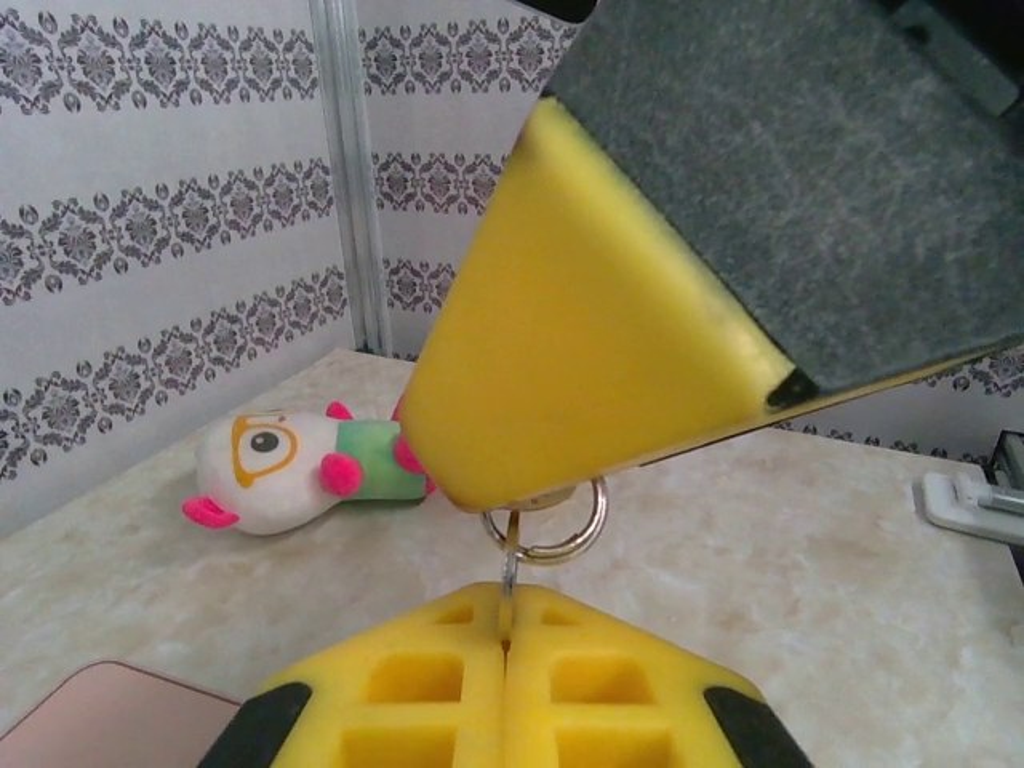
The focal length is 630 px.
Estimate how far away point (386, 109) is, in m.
0.747
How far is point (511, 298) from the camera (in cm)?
6.1
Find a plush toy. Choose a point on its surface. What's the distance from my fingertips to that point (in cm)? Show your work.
Where the fingertips would meet: pixel (506, 619), depth ≈ 9.4 cm
Plush toy: pixel (282, 468), depth ≈ 45.2 cm
Ahead = object depth − fingertip depth = 45.2 − 9.4 = 35.8 cm
Right of the fingertips ≈ -15.8 cm
Down from the fingertips ≈ 2.2 cm
Total distance = √(ahead² + right² + down²) = √(35.8² + (-15.8)² + 2.2²) = 39.2 cm
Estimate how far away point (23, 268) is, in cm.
49.2
